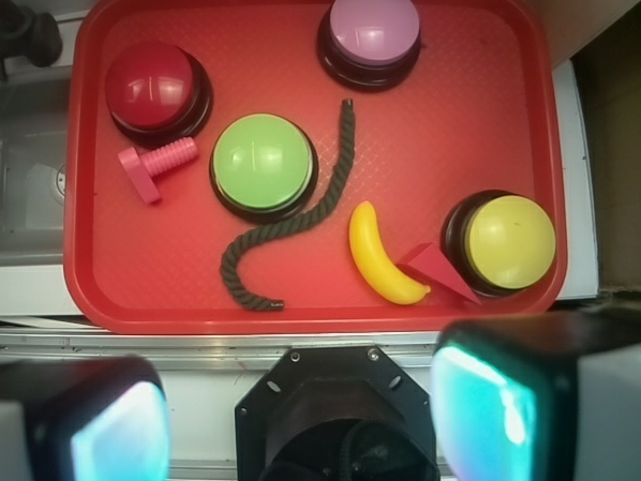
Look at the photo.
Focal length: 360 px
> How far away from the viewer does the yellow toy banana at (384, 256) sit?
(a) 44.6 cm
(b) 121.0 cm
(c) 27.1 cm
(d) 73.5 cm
c
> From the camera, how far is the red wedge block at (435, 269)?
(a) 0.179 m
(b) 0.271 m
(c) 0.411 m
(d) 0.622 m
b
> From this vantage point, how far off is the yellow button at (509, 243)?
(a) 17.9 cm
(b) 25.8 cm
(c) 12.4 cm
b
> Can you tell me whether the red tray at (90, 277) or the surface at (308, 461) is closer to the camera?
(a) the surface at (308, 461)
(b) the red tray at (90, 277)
a
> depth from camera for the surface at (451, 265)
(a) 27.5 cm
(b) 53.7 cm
a
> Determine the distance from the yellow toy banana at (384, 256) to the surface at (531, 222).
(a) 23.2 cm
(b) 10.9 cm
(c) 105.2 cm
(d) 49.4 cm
b
